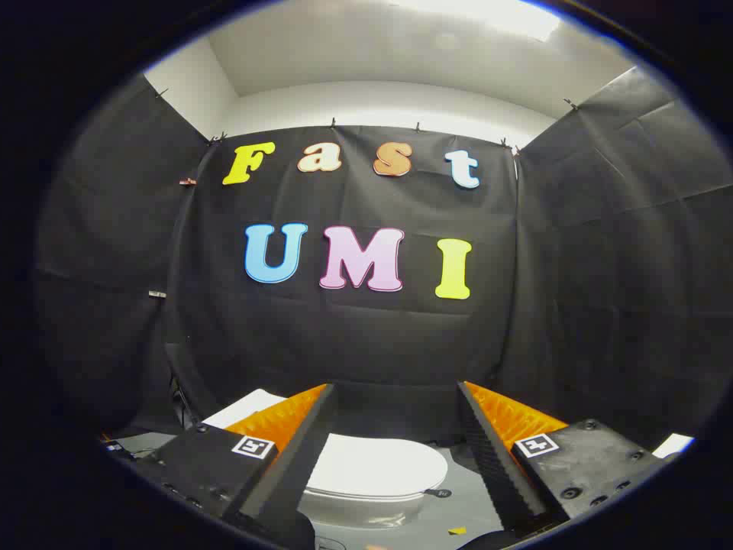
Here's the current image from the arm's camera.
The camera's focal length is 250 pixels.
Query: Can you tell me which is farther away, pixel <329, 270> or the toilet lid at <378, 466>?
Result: Pixel <329, 270>.
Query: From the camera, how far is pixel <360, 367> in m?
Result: About 0.984 meters.
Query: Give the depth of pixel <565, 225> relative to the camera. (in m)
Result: About 0.816 meters.
